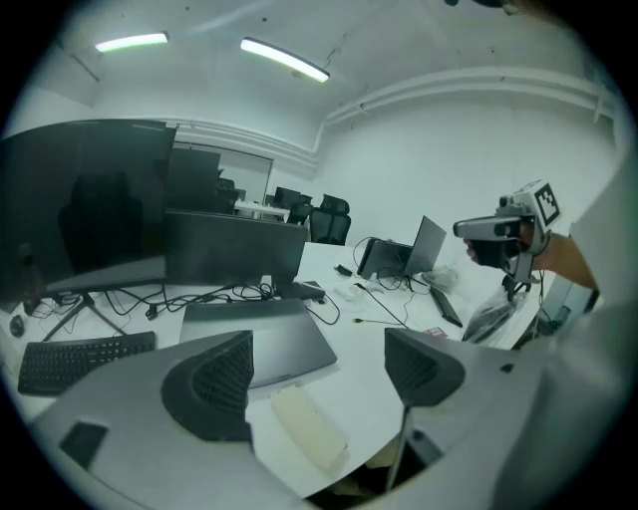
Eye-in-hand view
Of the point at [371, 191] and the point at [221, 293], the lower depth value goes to the point at [221, 293].
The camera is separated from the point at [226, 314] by 0.357 meters.
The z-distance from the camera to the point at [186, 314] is 0.302 meters.
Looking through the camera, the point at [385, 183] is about 1.884 meters away.
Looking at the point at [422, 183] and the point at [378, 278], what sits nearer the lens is the point at [378, 278].
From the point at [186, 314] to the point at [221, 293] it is 0.147 meters.
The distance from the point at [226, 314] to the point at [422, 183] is 2.062 meters.
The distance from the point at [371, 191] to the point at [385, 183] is 0.252 meters.
